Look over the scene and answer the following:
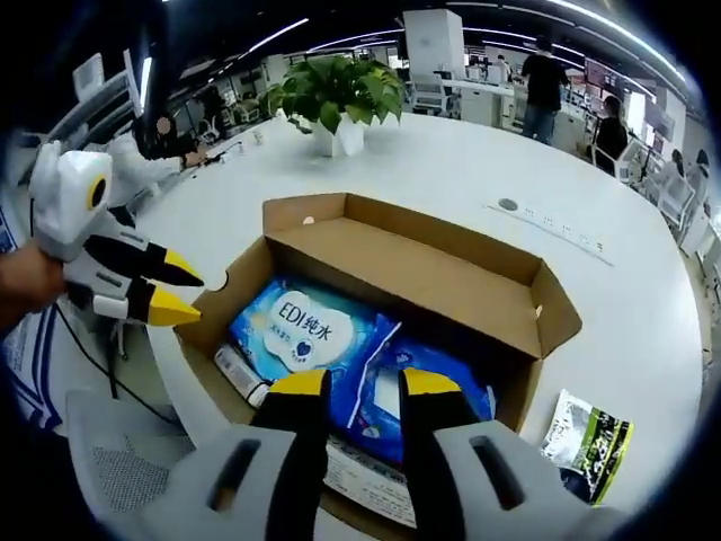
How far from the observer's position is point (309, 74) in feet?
1.284

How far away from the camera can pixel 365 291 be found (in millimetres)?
200

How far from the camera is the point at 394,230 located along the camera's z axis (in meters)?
0.331

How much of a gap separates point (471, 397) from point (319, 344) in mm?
139

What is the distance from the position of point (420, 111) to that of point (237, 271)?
349.1cm

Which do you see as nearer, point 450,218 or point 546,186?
point 450,218

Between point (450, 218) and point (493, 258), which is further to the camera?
point (450, 218)

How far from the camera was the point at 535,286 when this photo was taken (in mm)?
219

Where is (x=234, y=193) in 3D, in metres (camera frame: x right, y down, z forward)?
(-0.355, -0.206, 0.578)

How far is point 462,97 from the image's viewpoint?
218.7 cm

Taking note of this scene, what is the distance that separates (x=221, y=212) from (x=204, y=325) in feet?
1.339

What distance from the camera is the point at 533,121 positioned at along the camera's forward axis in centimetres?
164.4

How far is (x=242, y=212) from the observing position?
0.490 metres

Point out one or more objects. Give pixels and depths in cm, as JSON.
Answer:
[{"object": "shoe box", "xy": [451, 282], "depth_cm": 21.6}]

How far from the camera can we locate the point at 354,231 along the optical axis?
31.1 centimetres

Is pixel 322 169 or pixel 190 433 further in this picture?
pixel 322 169

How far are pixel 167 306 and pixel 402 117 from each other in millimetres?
1031

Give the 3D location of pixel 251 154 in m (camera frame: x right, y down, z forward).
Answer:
(-0.444, -0.452, 0.813)
